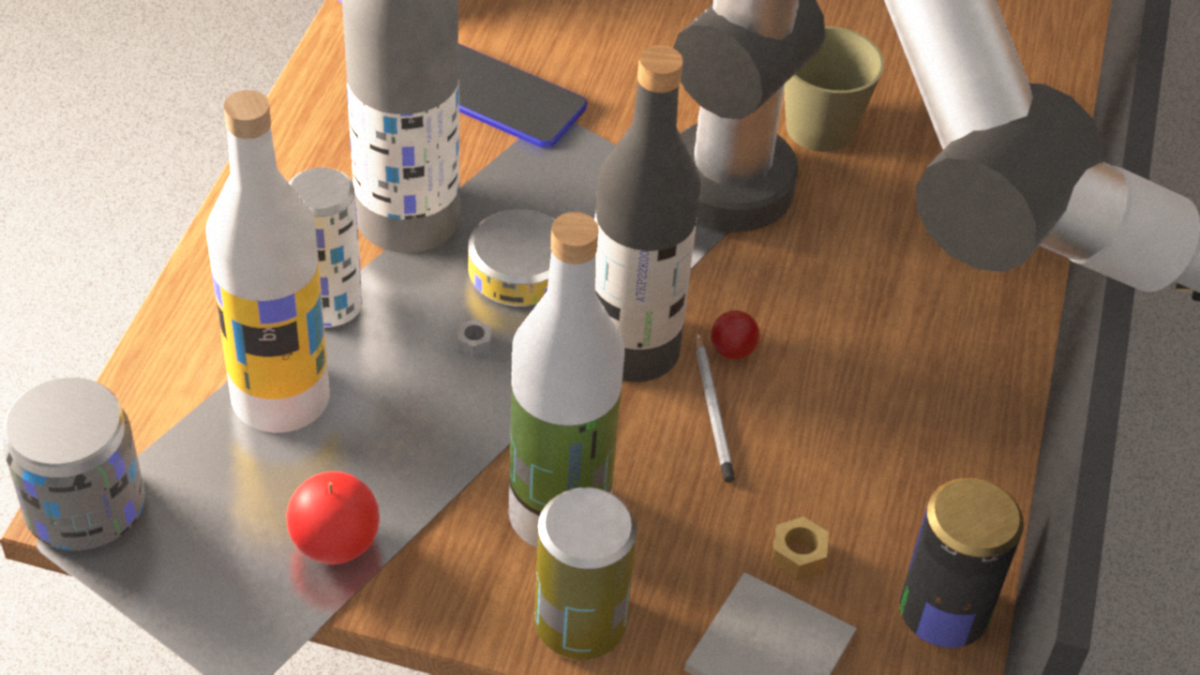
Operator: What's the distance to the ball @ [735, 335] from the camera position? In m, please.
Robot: 1.52
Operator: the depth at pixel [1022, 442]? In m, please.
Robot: 1.50
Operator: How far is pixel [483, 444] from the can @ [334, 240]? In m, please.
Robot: 0.19
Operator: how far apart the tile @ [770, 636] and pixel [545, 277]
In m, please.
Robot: 0.36
